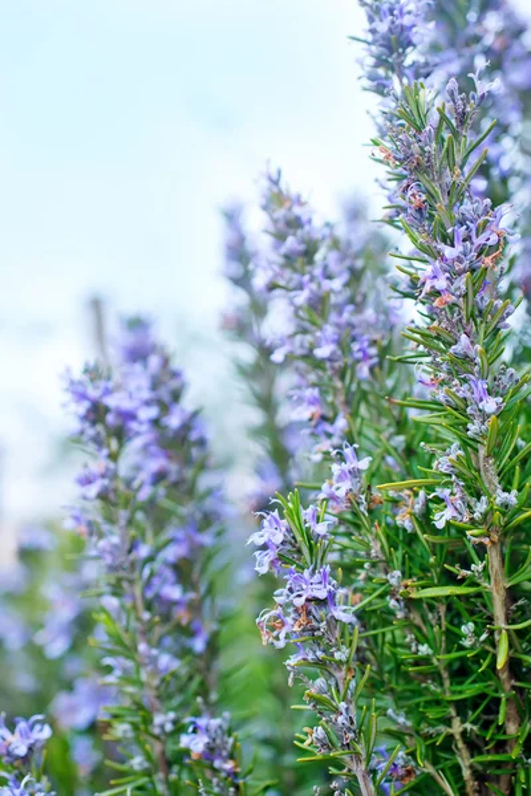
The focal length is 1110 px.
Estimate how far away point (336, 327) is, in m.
0.434
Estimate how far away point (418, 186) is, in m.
0.369
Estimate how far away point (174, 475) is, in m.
0.524
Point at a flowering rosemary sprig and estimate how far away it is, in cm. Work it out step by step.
Position in the image: (255, 361)
Opposite edges: (234, 207), (276, 488)
Span in pixels = sqrt((276 - 234)**2 + (488 - 207)**2) = 284 px
Real span ~ 15.5 cm
Depth = focal length * real span / span in pixels = 1110 * 15.5 / 284 = 60.6 cm
